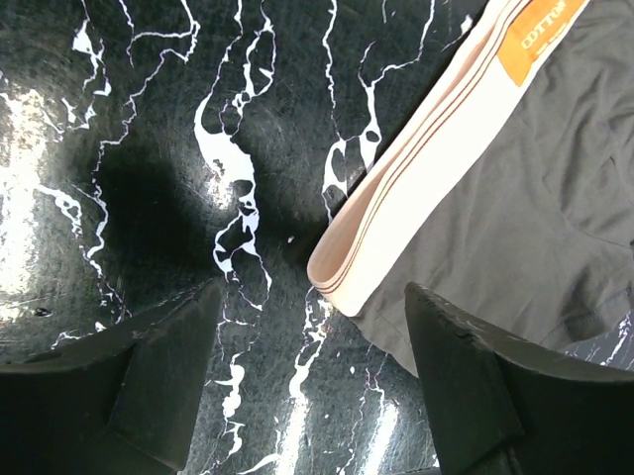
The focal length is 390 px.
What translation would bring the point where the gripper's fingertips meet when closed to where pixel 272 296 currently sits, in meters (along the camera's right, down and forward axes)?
(-0.018, 0.005, 0.024)

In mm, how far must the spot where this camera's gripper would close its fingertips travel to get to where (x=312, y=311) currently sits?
38

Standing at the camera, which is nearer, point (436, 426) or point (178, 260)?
point (436, 426)

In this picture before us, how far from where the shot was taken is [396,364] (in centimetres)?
22.0

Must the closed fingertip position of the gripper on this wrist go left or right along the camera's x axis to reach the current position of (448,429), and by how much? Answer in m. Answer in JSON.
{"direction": "right", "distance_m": 0.037}

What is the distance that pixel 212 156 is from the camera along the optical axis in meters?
0.14

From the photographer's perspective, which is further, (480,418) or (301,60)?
(301,60)

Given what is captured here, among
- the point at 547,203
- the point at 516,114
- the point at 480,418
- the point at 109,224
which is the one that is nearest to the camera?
the point at 480,418

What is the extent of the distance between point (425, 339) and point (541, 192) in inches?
5.94

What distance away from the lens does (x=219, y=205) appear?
15.1 centimetres

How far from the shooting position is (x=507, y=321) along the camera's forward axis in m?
0.25

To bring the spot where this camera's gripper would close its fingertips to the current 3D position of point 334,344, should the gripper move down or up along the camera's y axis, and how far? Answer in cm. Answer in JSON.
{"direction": "down", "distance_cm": 3.3}

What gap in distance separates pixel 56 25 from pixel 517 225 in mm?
231

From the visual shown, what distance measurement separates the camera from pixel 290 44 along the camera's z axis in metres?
0.14

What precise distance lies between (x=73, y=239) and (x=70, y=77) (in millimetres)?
53

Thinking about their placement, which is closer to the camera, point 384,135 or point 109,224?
point 109,224

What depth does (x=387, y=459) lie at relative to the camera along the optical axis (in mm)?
245

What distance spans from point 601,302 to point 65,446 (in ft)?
1.09

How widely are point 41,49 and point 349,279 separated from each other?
139 mm

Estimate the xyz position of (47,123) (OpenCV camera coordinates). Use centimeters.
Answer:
(-8.6, -3.7, 12.0)

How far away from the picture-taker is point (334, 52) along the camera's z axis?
0.15 m

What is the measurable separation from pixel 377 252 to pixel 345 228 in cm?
2.5

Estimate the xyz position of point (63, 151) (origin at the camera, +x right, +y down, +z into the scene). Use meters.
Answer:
(-0.083, -0.029, 0.124)

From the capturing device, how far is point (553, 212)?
0.23m

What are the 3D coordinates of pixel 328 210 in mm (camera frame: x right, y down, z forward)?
(4, -14, 171)

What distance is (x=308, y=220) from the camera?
16.9cm

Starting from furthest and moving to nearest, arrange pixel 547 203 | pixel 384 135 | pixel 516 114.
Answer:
pixel 547 203
pixel 516 114
pixel 384 135
